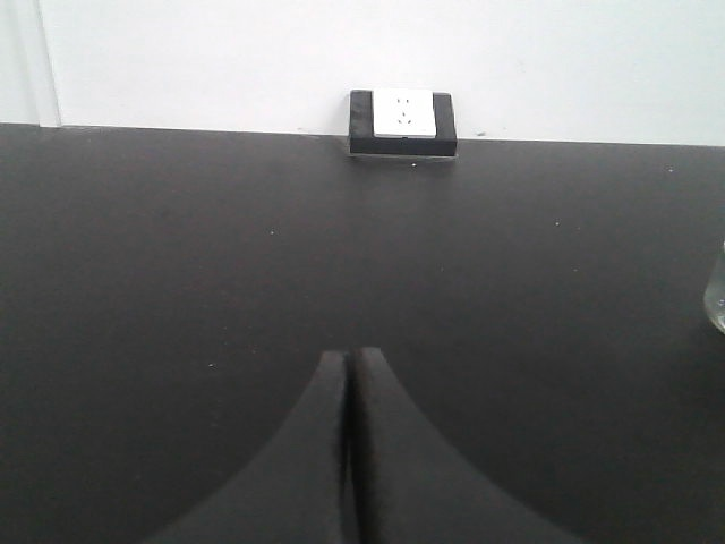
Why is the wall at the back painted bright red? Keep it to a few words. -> It isn't red; it's white.
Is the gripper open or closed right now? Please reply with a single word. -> Closed
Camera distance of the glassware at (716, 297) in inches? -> 17.2
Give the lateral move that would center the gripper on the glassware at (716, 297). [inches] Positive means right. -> 11.5
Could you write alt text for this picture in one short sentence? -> A dark gripper reaches over a mostly bare black tabletop toward a power outlet by a white wall.
